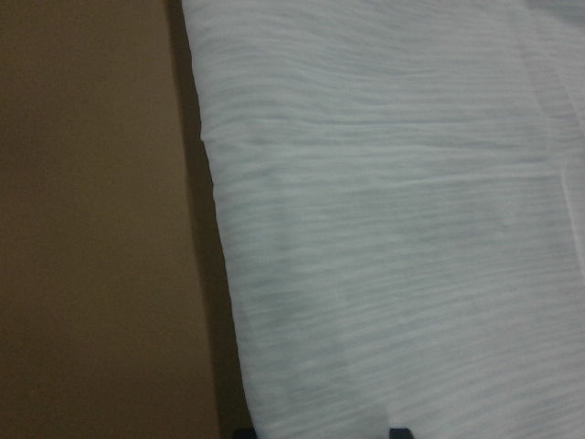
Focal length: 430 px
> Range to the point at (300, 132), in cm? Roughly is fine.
I'd say 18 centimeters.
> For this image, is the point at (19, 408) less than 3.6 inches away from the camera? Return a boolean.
false
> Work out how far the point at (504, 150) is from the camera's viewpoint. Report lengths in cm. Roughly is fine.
It's 21 centimeters away.
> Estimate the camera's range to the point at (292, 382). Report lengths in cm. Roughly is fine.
It's 16 centimeters away.
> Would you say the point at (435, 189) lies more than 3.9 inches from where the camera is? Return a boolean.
true
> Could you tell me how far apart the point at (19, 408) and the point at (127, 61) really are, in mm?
133 millimeters or so.
